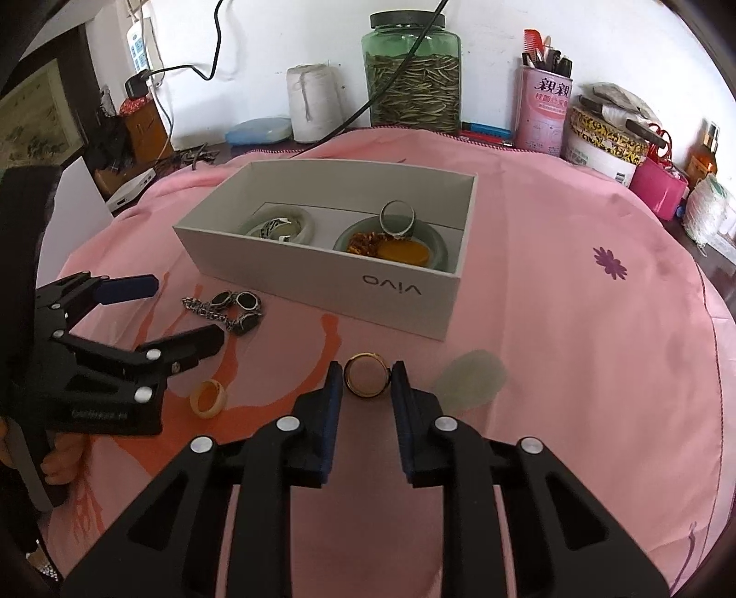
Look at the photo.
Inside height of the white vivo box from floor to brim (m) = 0.044
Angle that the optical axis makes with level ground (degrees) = 52
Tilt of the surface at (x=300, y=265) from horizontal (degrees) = 89
